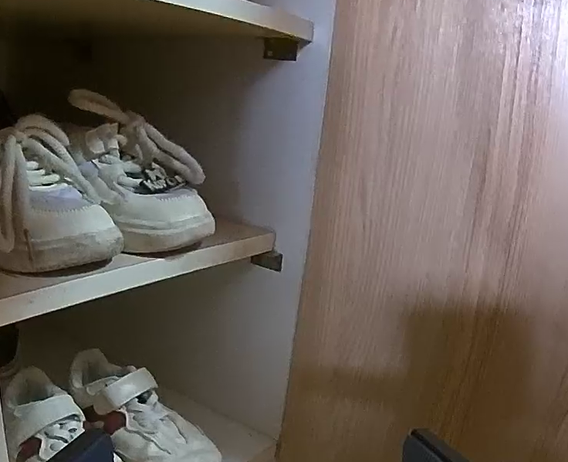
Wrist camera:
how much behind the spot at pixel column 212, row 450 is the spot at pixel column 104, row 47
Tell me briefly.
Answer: Approximately 5.1 inches.
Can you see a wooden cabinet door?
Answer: yes
